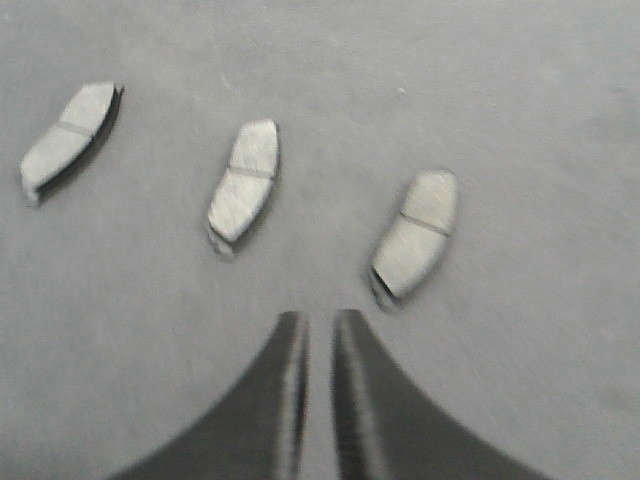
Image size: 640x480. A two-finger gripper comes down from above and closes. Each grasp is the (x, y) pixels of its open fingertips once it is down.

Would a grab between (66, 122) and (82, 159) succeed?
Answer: No

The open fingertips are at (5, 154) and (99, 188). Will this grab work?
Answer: Yes

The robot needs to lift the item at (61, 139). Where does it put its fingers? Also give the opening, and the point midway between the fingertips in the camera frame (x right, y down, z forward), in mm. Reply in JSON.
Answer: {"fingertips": [[45, 129], [110, 151]], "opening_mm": 55, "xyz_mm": [-179, -61, 365]}

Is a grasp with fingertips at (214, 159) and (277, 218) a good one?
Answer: Yes

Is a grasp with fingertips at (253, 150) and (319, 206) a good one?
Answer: No

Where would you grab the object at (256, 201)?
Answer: [[214, 173], [288, 188]]

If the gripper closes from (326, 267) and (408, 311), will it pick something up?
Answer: No

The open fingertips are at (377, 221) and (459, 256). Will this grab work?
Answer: Yes

